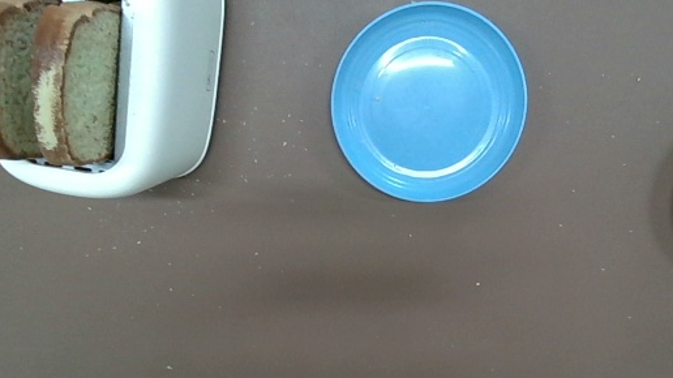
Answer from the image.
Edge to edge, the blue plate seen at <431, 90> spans 20 cm.
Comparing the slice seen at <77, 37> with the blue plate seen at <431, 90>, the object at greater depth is the blue plate.
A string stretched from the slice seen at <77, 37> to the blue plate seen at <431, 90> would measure 33 cm.
